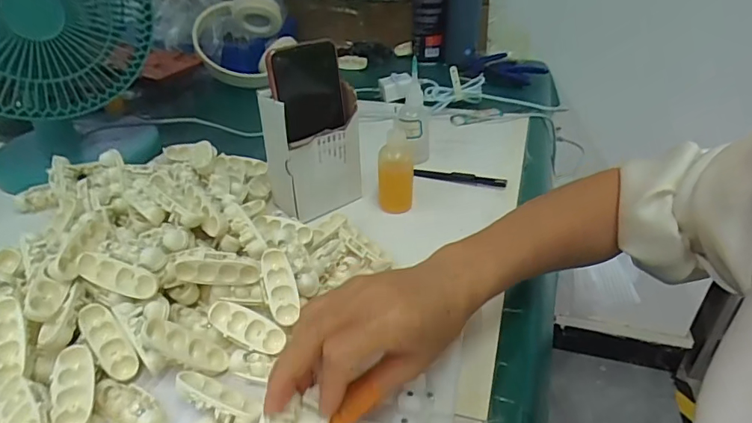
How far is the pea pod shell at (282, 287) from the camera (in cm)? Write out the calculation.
Opposite edges: (271, 248), (288, 326)
True span ≈ 6.3 cm
Apparent span = sqrt((288 - 271)^2 + (326 - 248)^2) = 80 px
Focal length ≈ 470 px
Distance = focal length * true span / apparent span = 470 * 6.3 / 80 = 37.0 cm
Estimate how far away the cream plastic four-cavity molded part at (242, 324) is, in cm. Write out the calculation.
Opposite edges: (209, 309), (284, 346)
True span ≈ 6.3 cm
Apparent span = sqrt((284 - 209)^2 + (346 - 309)^2) = 84 px
Distance = focal length * true span / apparent span = 470 * 6.3 / 84 = 35.2 cm
